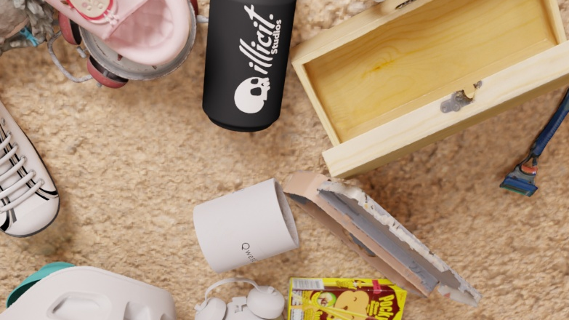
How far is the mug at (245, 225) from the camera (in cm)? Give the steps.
Edges: (198, 242), (291, 210)
Actual size ≈ 11.4 cm
Apparent size = √((291 − 198)² + (242 − 210)²) = 98 px
Focal length ≈ 670 px
Depth = focal length × actual size / apparent size = 670 × 11.4 / 98 = 77.9 cm
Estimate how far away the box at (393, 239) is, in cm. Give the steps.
Edges: (303, 171), (465, 304)
Actual size ≈ 23.2 cm
Apparent size = √((465 − 303)² + (304 − 171)²) = 210 px
Depth = focal length × actual size / apparent size = 670 × 23.2 / 210 = 74.0 cm
